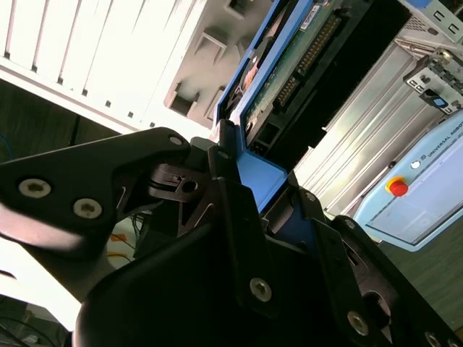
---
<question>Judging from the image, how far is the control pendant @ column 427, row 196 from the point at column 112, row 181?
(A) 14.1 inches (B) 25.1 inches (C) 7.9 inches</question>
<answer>B</answer>
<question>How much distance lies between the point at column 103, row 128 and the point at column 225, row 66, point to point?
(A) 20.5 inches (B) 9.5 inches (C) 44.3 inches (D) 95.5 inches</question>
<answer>C</answer>
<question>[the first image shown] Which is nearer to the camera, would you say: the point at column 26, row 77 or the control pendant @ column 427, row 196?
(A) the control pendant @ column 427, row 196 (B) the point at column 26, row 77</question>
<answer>B</answer>
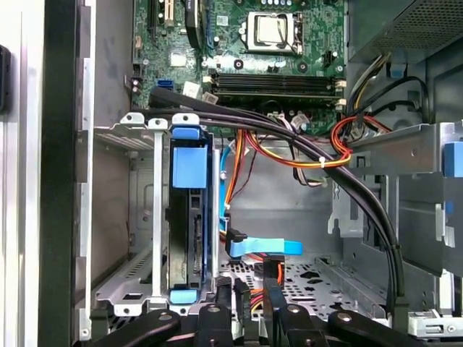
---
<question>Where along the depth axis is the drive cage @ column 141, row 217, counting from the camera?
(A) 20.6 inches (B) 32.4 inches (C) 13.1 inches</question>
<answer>C</answer>
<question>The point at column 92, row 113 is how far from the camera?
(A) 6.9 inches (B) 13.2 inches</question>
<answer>A</answer>
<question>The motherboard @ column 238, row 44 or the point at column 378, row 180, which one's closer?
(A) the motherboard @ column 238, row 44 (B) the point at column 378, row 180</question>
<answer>B</answer>
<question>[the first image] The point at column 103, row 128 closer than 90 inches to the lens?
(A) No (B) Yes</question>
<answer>B</answer>
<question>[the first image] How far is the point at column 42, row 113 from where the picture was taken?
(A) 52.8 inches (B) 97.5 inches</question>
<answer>A</answer>
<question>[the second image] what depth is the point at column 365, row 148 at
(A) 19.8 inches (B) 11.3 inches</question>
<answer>B</answer>
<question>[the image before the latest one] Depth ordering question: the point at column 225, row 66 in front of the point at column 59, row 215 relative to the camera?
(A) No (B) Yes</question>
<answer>A</answer>
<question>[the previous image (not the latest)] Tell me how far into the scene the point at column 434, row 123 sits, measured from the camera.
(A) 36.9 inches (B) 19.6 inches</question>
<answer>B</answer>
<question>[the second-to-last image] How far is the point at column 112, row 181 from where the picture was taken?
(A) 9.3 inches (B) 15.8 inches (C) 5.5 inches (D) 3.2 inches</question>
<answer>D</answer>
